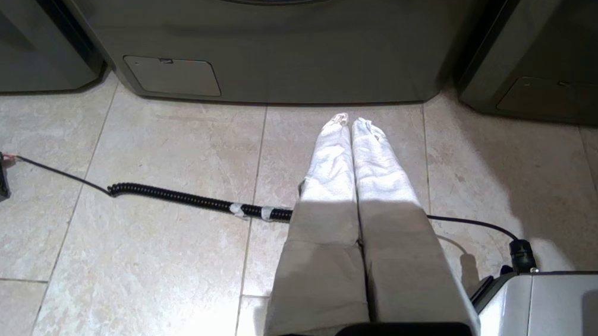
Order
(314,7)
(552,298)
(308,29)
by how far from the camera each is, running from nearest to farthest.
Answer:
(552,298)
(314,7)
(308,29)

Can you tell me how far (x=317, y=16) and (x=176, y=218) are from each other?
443 mm

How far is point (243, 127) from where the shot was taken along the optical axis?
822 millimetres

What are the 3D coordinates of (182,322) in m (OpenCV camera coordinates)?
(-0.194, 0.258, 0.673)

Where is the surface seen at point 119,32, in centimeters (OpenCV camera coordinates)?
(-29.6, -22.4, 65.2)

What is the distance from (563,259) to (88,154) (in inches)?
36.34

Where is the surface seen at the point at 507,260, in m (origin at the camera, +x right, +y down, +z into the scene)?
(0.375, 0.166, 0.695)

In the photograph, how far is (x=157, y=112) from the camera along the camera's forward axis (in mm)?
835

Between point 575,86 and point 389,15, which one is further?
point 575,86

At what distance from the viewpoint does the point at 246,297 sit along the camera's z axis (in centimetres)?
68.7

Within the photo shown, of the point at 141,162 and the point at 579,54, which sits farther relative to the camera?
the point at 141,162

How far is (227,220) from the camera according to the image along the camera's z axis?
74.4cm

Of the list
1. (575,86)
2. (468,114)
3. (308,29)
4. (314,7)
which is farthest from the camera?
(468,114)

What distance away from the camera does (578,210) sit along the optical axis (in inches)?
28.58

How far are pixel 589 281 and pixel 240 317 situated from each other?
50.6cm

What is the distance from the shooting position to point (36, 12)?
66.2 centimetres

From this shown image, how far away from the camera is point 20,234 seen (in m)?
0.744

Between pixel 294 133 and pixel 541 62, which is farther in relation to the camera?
pixel 294 133

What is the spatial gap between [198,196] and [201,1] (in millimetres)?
350

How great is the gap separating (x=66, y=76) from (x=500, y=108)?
87.9 cm

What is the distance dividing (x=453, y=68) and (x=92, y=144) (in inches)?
30.12

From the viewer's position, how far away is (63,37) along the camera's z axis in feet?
2.372

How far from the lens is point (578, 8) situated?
0.532 metres
